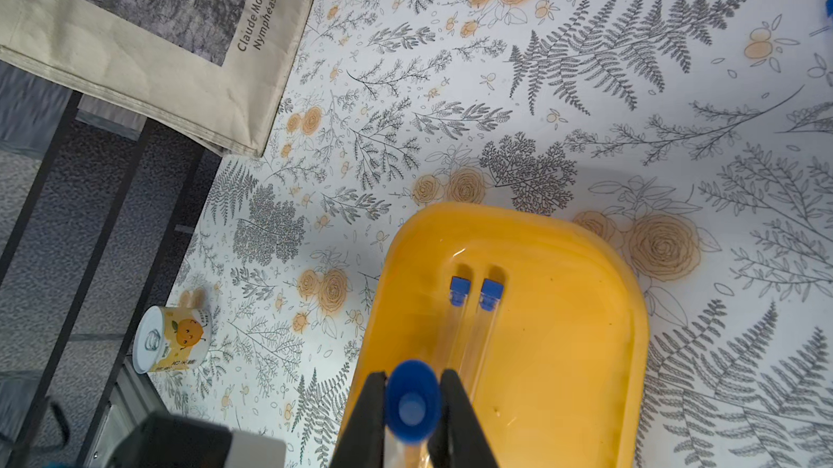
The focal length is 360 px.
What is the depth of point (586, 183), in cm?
26.1
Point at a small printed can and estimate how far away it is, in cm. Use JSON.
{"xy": [174, 330], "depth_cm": 44.6}
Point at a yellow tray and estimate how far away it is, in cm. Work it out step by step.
Location: (559, 390)
Opposite edges: (370, 319), (642, 387)
Size in the image = √((642 - 370)² + (387 - 319)²) = 280 px
Real size ≈ 16.2 cm
Depth = focal length · real size / size in the image = 360 · 16.2 / 280 = 20.8 cm
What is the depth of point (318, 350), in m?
0.36
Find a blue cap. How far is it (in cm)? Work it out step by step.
Location: (410, 390)
Opposite edges: (385, 400), (441, 403)
Size in the image = √((441 - 385)² + (403 - 400)²) = 56 px
Real size ≈ 1.3 cm
Depth = focal length · real size / size in the image = 360 · 1.3 / 56 = 8.4 cm
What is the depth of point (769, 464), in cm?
17.6
